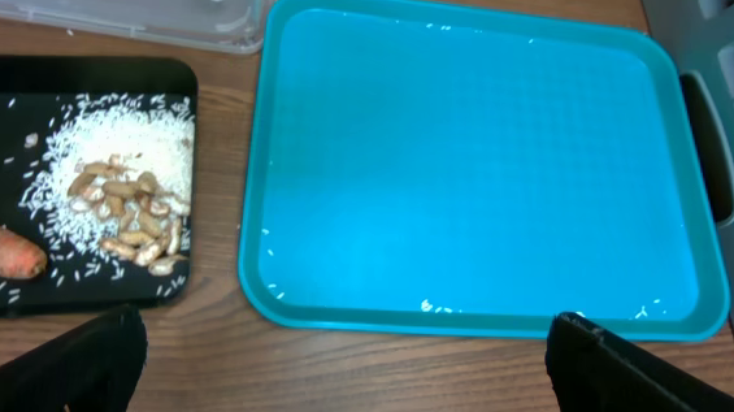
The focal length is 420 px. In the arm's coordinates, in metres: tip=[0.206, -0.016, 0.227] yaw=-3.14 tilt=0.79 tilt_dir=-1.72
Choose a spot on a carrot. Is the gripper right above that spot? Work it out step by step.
Carrot: at (1, 250)
Going straight down, the gripper lands at: (299, 323)
Offset right in the picture ≈ -0.202 m
Offset up in the picture ≈ 0.043 m
Picture right, in the arm's axes = (cos(yaw), sin(yaw)) = (cos(-3.14), sin(-3.14)) = (-1.000, -0.002)
Picture up, in the arm's axes = (-sin(yaw), cos(yaw)) = (0.002, -1.000)
Move = offset right × picture right + offset up × picture up = -0.202 × (-1.000, -0.002) + 0.043 × (0.002, -1.000) = (0.202, -0.043) m
New position = tip + move = (0.206, -0.016) + (0.202, -0.043) = (0.408, -0.059) m
Distance to move = √(0.202² + (-0.043)²) = 0.207 m
Lined up (within 0.02 m)? 0.207 ≥ 0.02, so no
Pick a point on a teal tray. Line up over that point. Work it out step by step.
Teal tray: at (478, 202)
Going straight down, the gripper lands at: (299, 323)
Offset right in the picture ≈ 0.150 m
Offset up in the picture ≈ 0.102 m
Picture right, in the arm's axes = (cos(yaw), sin(yaw)) = (cos(-3.14), sin(-3.14)) = (-1.000, -0.002)
Picture up, in the arm's axes = (-sin(yaw), cos(yaw)) = (0.002, -1.000)
Move = offset right × picture right + offset up × picture up = 0.150 × (-1.000, -0.002) + 0.102 × (0.002, -1.000) = (-0.150, -0.102) m
New position = tip + move = (0.206, -0.016) + (-0.150, -0.102) = (0.056, -0.118) m
Distance to move = √((-0.150)² + (-0.102)²) = 0.181 m
Already lined up (within 0.02 m)? 0.181 ≥ 0.02, so no
